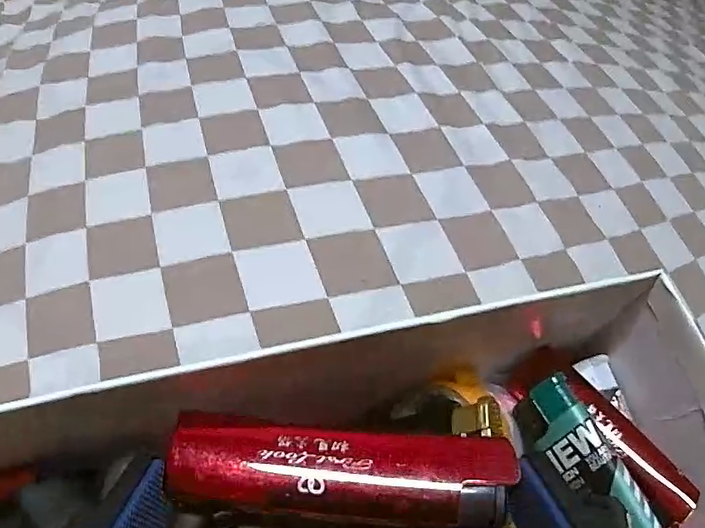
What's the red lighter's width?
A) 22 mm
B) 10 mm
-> A
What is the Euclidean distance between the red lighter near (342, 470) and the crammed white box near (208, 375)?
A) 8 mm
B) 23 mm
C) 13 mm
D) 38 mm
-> D
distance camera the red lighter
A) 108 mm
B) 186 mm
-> A
